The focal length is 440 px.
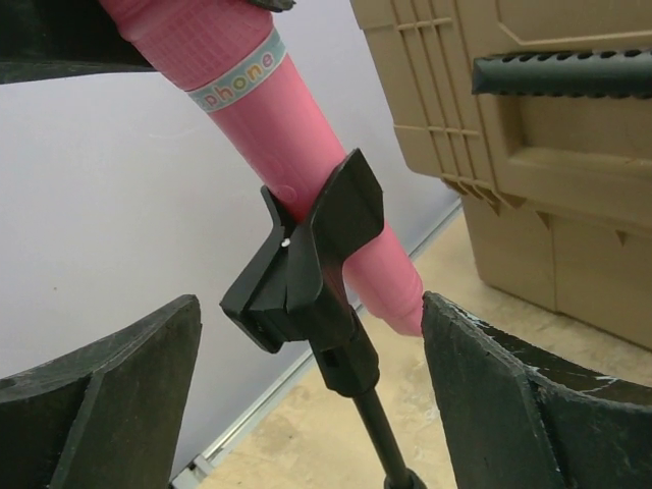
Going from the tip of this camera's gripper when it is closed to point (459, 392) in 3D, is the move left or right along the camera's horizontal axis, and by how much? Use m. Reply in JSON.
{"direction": "right", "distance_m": 0.040}

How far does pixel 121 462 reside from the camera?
86mm

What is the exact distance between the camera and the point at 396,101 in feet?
1.26

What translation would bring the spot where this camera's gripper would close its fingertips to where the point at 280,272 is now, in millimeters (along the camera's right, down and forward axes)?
(-9, -18, 6)

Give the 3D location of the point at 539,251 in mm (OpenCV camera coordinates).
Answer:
(211, 7, 444)

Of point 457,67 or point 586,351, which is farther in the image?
point 586,351

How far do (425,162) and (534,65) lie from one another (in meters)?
0.19

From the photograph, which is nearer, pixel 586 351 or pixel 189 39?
pixel 189 39

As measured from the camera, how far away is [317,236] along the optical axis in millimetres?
150

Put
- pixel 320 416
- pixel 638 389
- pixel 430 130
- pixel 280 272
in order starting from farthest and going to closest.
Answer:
pixel 320 416, pixel 430 130, pixel 280 272, pixel 638 389

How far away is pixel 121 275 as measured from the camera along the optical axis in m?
0.43

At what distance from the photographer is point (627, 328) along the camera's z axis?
1.363 feet

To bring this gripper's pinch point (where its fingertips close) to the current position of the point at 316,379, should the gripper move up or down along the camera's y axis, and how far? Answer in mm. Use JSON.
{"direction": "down", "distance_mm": 128}

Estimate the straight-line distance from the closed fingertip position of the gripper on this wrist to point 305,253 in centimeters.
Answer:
2.5

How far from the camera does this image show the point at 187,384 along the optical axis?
13.3 centimetres

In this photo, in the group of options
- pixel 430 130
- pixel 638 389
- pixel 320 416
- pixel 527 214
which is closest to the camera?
pixel 638 389

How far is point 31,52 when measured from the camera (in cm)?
11.0

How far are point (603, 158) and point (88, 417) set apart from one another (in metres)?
0.32

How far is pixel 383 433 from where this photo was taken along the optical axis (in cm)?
17.4

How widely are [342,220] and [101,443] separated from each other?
0.10 metres

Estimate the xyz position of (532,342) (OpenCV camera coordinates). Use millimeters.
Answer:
(214, 102, 464)

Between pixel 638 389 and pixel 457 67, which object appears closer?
pixel 638 389

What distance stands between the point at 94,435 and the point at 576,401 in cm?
7.8

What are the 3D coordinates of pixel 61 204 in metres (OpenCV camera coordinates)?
(-0.236, -0.036, 0.385)

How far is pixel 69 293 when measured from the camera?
399 mm

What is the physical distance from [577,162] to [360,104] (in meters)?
0.37
